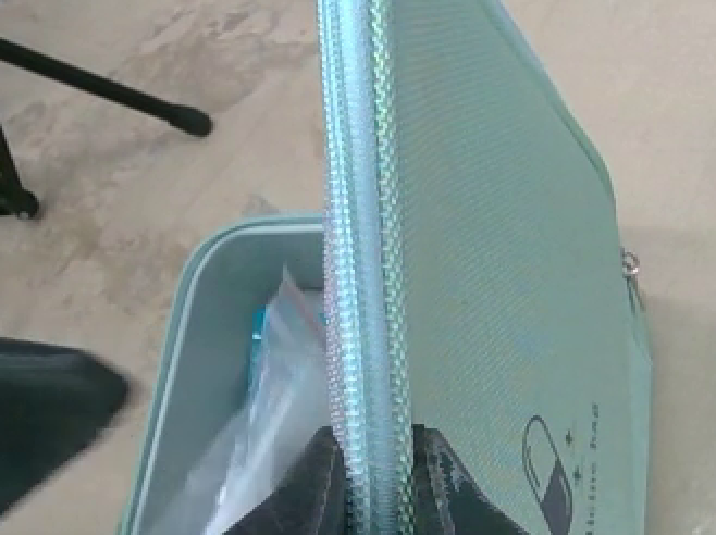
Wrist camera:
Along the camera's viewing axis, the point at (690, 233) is 43 cm out.
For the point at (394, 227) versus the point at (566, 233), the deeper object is the point at (566, 233).
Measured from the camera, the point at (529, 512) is 18 cm away.
